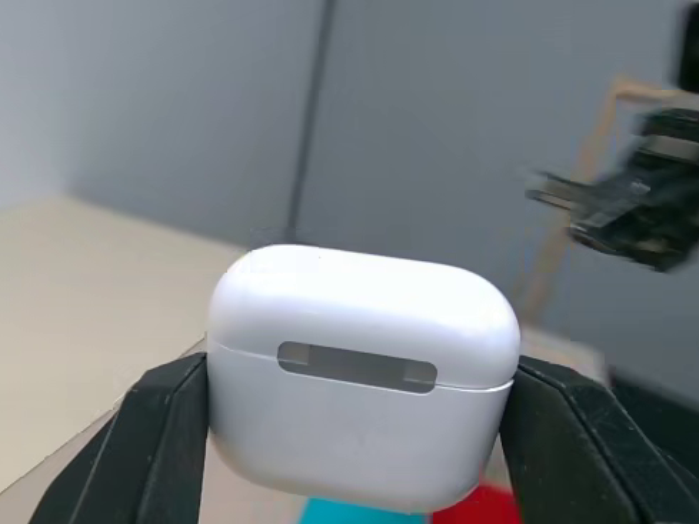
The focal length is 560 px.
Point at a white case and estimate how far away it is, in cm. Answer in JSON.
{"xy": [360, 369], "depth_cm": 8.8}
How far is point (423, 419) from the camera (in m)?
0.09
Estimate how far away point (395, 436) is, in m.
0.09
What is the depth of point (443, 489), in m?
0.09
